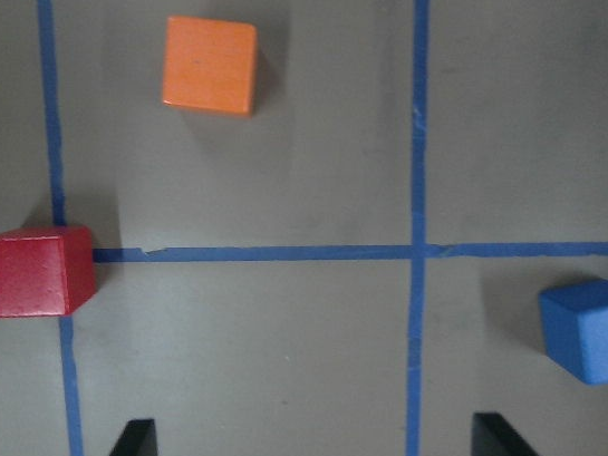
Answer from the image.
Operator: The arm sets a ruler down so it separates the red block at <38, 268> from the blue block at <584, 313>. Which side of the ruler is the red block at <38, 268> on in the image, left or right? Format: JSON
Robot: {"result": "left"}
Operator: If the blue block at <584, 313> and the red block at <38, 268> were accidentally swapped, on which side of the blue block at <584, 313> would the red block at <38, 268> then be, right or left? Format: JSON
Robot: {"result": "right"}
